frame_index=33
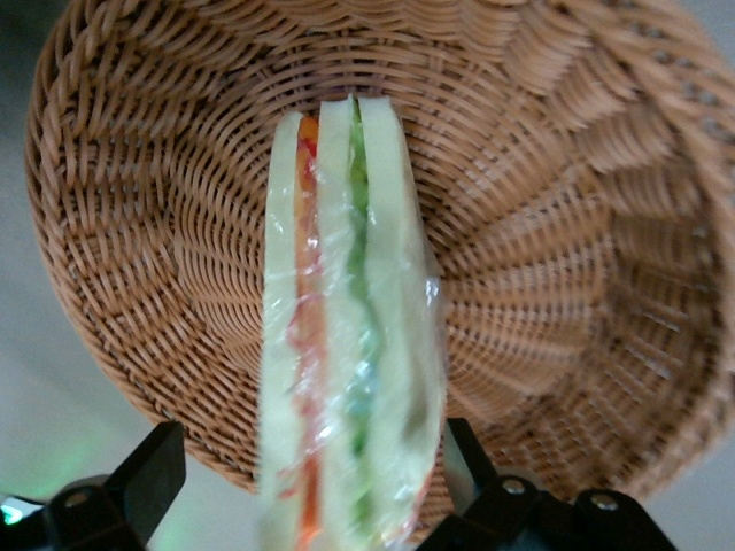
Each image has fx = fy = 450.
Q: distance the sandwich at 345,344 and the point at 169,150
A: 131 mm.
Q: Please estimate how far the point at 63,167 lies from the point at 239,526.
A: 349 mm.
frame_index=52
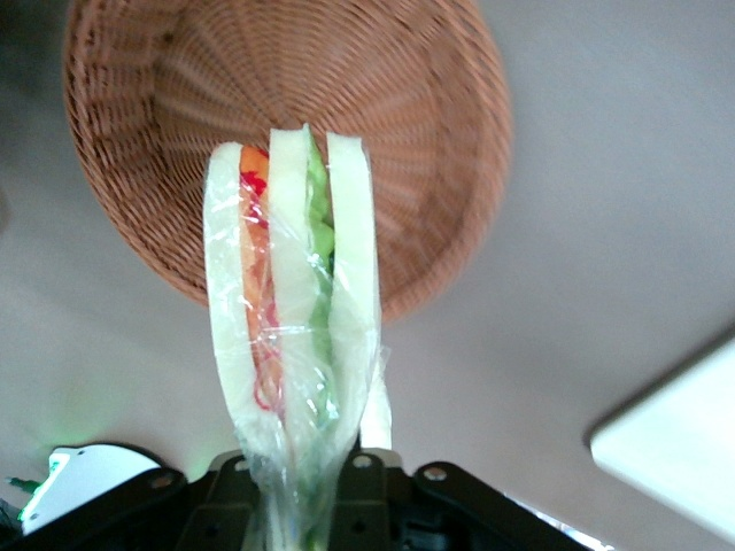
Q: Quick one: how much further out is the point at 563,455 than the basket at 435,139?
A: 168 mm.
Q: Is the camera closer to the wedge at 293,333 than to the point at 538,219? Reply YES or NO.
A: YES.
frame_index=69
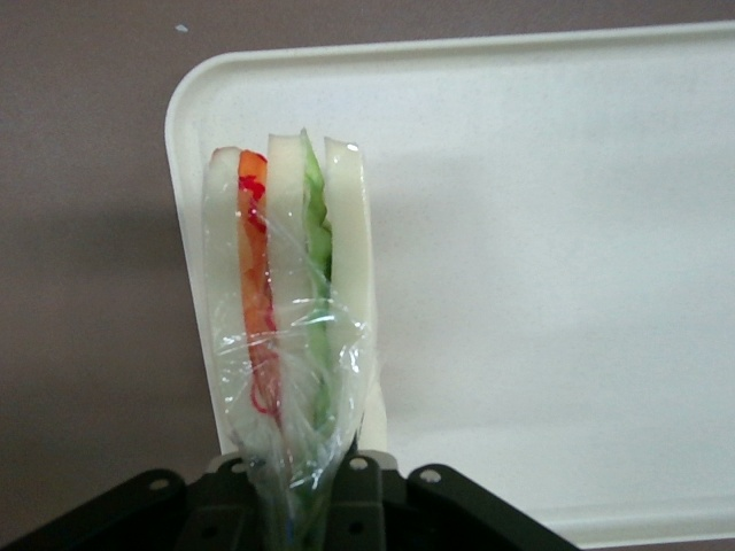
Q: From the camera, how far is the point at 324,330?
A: 119 mm.
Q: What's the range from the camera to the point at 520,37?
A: 191 mm.
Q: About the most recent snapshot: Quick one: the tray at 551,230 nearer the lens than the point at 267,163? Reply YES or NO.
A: NO.
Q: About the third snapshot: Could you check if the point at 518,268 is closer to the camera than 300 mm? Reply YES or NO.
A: YES.
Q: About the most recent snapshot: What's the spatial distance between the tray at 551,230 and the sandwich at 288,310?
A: 149 mm.
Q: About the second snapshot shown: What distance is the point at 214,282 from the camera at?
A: 115 mm.
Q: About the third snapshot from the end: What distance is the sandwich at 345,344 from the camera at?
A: 134 mm.
